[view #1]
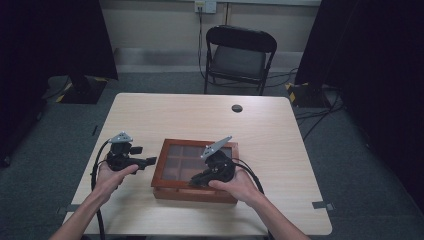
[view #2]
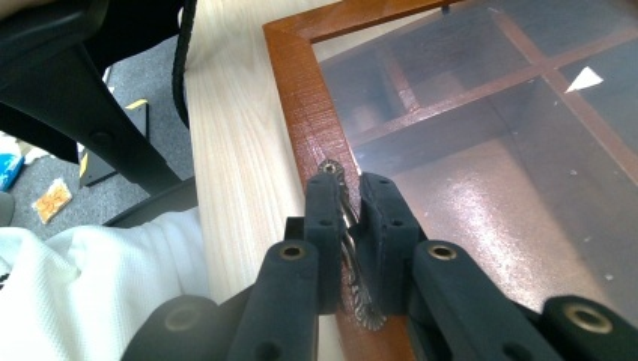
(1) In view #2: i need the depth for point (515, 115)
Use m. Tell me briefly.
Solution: I'd estimate 0.207 metres.
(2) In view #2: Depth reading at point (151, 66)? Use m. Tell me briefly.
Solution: About 1.639 metres from the camera.
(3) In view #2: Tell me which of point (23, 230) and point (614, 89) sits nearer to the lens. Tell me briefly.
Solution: Should be point (614, 89).
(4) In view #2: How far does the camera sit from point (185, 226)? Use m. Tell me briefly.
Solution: Around 0.344 metres.
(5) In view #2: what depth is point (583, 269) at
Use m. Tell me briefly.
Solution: Point (583, 269) sits about 0.159 metres away.
